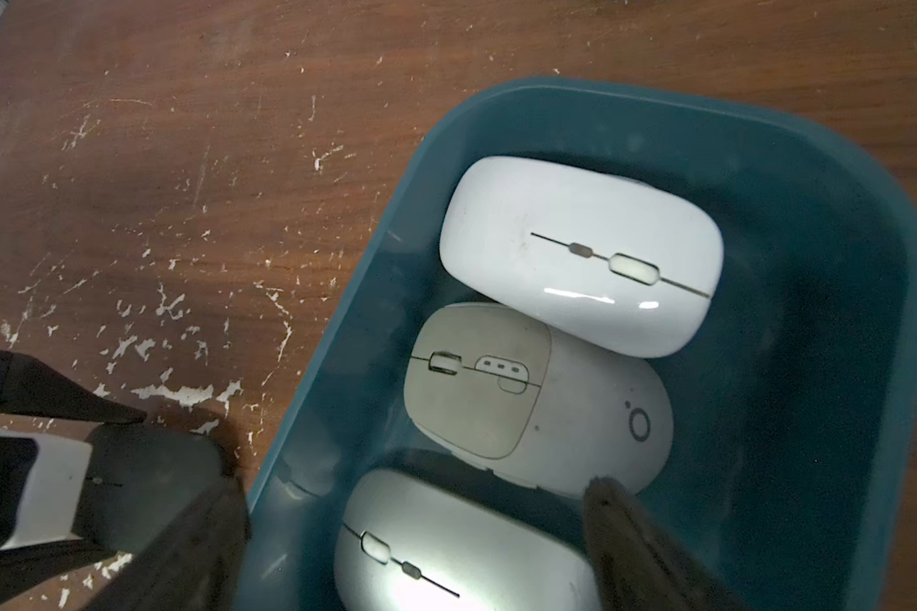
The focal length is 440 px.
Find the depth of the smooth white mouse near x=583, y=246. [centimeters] ~15.9 centimetres.
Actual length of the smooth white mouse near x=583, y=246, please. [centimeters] ~10.4 centimetres.
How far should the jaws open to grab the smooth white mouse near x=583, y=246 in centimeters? ~5.8 centimetres.
